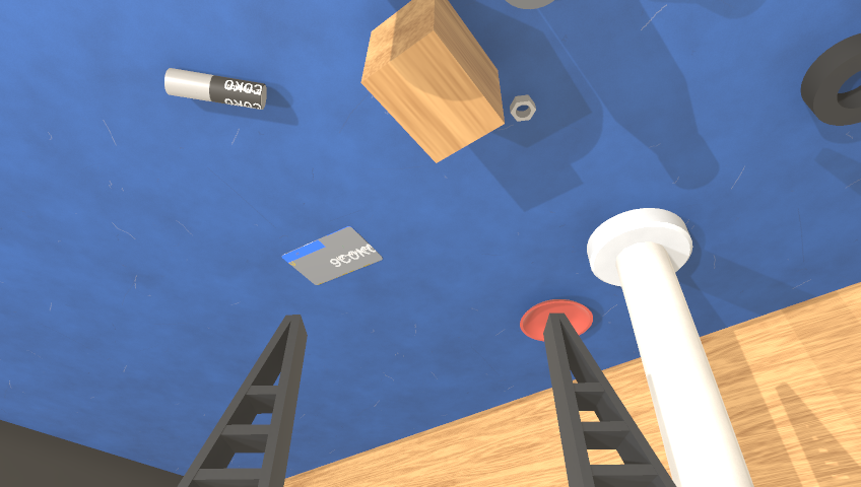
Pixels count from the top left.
Centering the tool tip on the nut at x=523, y=114 calls for a sideways translation of 3 inches right.
The separation between the fingertips and the roll of tape at x=829, y=82 measures 14 inches.
For alignment with the card at x=332, y=256, the direction of travel is left.
Along the tool axis, the block at x=434, y=77 sits beyond the tool tip by 8 inches.
In camera coordinates, the nut at x=523, y=114 has a depth of 15 inches.
Relative to the camera, the card at x=332, y=256 sits at a depth of 20 inches.
Looking down the gripper's axis, the fingertips are behind the battery at x=215, y=88 by 10 inches.
Depth-wise, along the approach, the spot at x=558, y=230 lies in front of the fingers by 10 inches.
